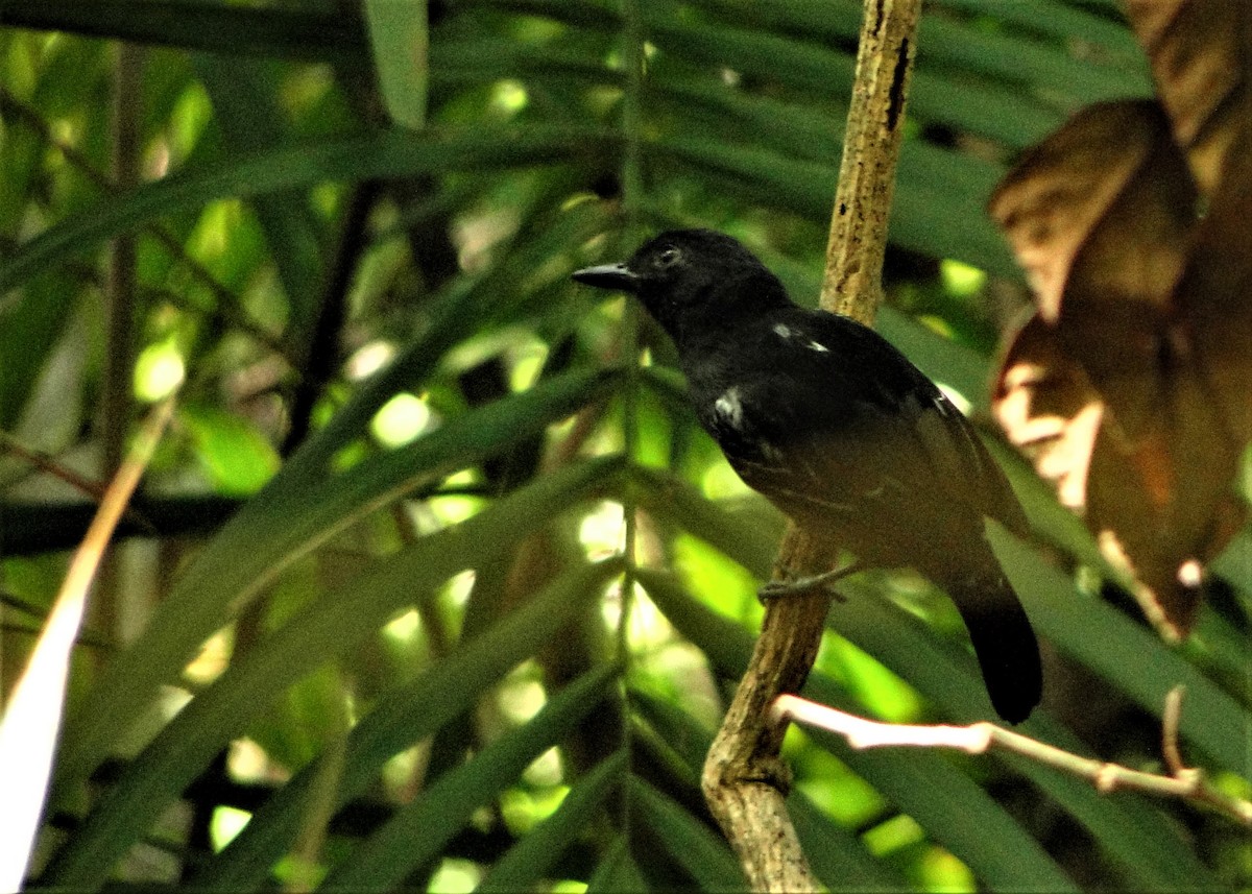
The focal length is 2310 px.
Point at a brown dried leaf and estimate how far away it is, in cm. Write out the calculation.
Location: (1106, 244)
Opposite edges: (1093, 106), (1128, 430)
Size in pixels = √((1128 - 1093)² + (430 - 106)²) = 326 px
Physical size ≈ 7.8 cm
Depth = focal length · physical size / size in pixels = 2310 · 7.8 / 326 = 55.3 cm
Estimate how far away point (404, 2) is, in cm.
81.1
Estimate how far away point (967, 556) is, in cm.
78.7
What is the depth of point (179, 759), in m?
0.819
